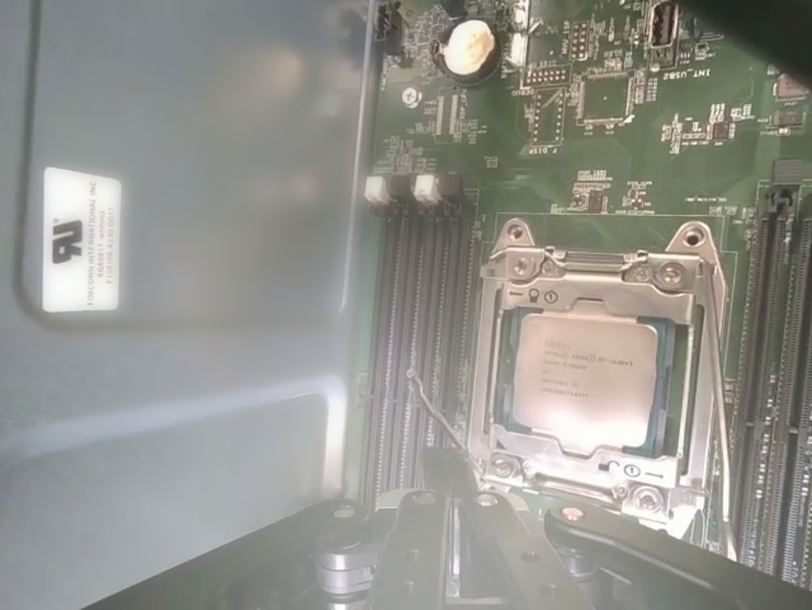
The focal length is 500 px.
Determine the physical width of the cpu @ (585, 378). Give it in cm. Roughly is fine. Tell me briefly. The width across the cpu @ (585, 378) works out to 4 cm.
